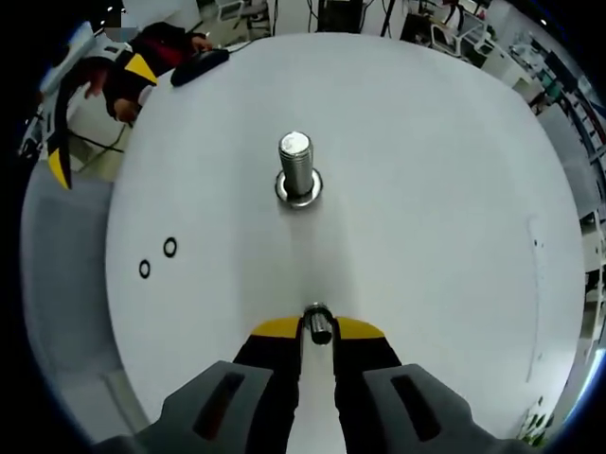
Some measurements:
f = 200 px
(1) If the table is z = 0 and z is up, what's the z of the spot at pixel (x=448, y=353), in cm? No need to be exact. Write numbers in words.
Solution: zero centimetres
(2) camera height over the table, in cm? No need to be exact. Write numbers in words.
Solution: fifteen centimetres
